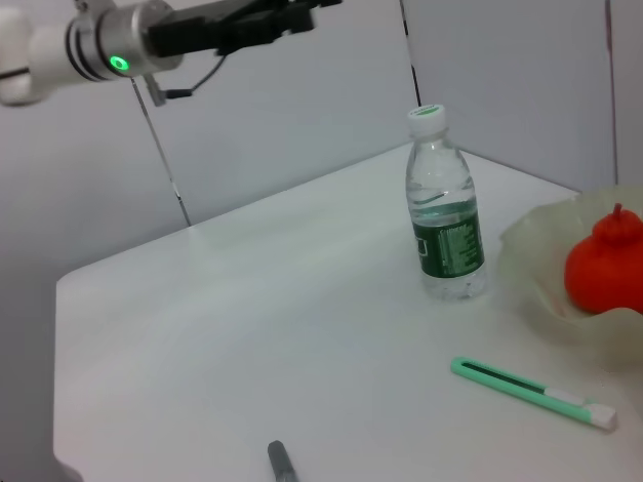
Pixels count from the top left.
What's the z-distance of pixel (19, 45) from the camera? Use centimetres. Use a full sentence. The camera is separated from pixel (19, 45) by 55.2 cm.
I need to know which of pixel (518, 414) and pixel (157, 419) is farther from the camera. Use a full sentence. Checking pixel (518, 414) against pixel (157, 419), the farther from the camera turns out to be pixel (157, 419).
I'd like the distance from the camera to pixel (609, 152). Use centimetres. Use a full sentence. From the lens, pixel (609, 152) is about 63.6 cm away.
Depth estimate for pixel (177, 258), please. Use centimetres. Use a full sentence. In camera coordinates, pixel (177, 258) has a depth of 81.9 cm.
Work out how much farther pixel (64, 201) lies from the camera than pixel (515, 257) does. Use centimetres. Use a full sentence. Relative to pixel (515, 257), pixel (64, 201) is further back by 29.2 cm.
